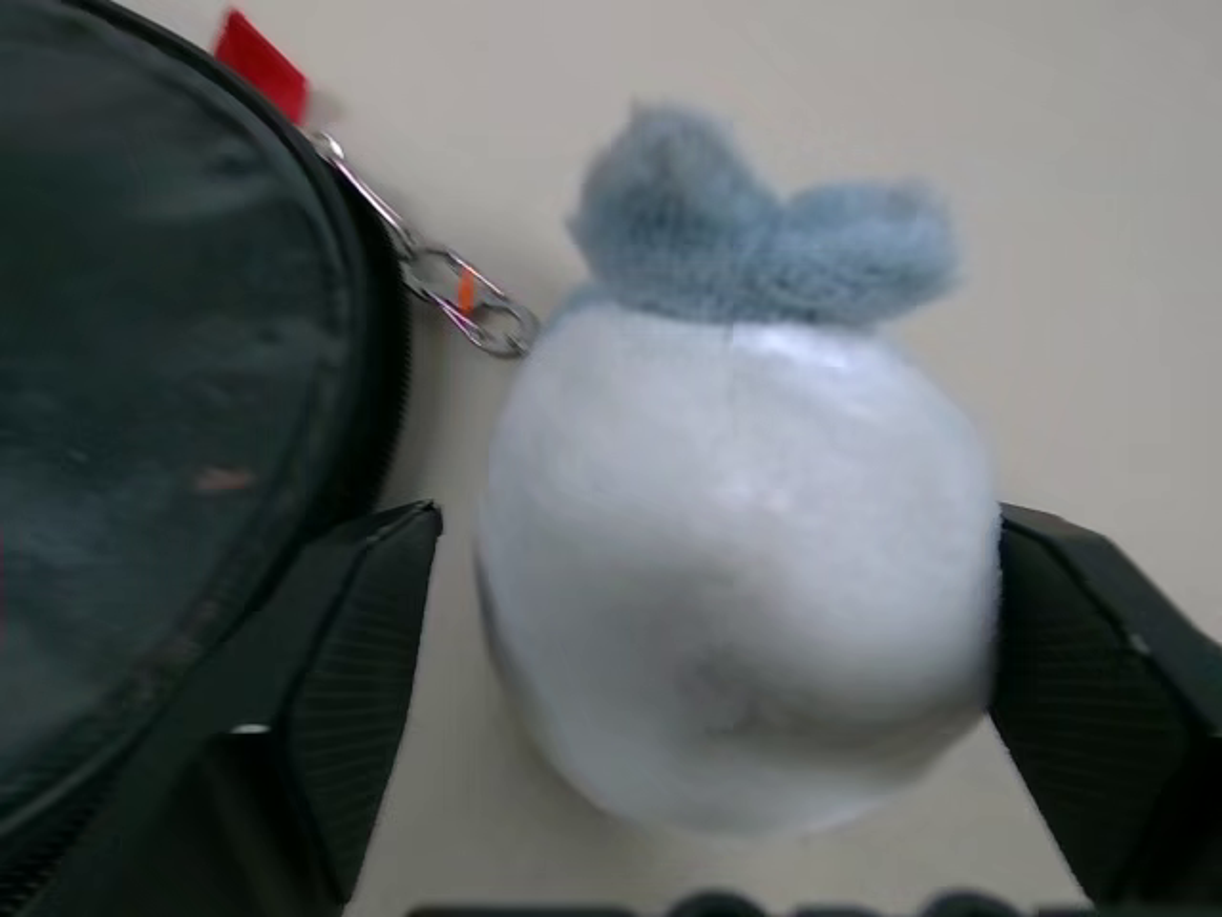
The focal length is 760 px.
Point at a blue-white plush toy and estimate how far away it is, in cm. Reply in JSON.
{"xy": [739, 507], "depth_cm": 7.3}
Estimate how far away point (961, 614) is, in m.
0.078
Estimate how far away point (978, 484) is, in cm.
8.6
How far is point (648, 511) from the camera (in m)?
0.076
